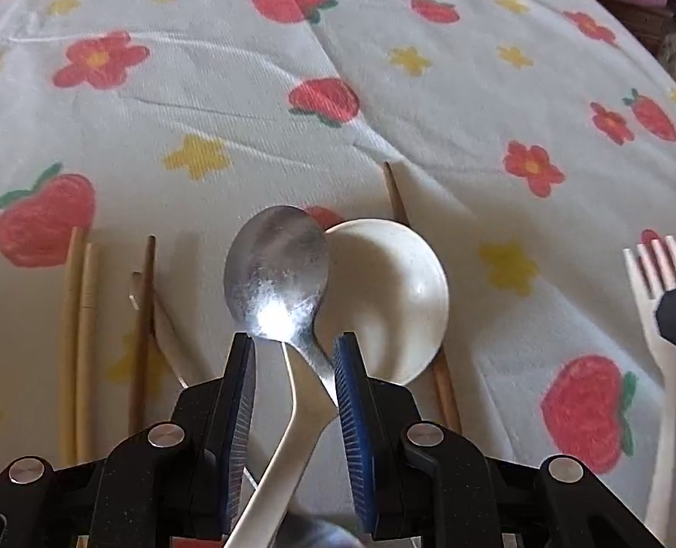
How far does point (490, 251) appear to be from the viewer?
0.190 metres

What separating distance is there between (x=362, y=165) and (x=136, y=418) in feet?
0.455

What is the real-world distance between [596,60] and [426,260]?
270 millimetres

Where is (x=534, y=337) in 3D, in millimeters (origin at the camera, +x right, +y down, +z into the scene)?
(79, 27, 175)

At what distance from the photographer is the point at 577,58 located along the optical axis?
11.22 inches

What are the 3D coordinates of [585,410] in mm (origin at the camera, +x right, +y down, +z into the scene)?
(101, 57, 163)

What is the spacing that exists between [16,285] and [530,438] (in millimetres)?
205

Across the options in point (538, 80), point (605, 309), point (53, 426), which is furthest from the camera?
point (538, 80)

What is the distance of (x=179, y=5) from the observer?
0.244 metres

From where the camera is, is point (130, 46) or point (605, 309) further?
point (130, 46)

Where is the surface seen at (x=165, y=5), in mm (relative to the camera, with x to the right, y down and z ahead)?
(-107, -169, 243)

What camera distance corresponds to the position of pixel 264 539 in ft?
0.334

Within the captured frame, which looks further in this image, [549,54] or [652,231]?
[549,54]

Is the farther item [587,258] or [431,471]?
[587,258]

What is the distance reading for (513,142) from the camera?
0.737 feet

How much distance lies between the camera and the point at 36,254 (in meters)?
0.157

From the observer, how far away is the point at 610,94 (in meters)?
0.270

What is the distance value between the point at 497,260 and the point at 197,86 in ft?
0.540

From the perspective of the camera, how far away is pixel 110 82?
20.5 cm

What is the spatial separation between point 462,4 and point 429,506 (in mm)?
330

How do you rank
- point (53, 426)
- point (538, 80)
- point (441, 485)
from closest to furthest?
point (441, 485)
point (53, 426)
point (538, 80)

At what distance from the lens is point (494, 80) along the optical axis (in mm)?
249

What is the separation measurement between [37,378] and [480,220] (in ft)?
0.621
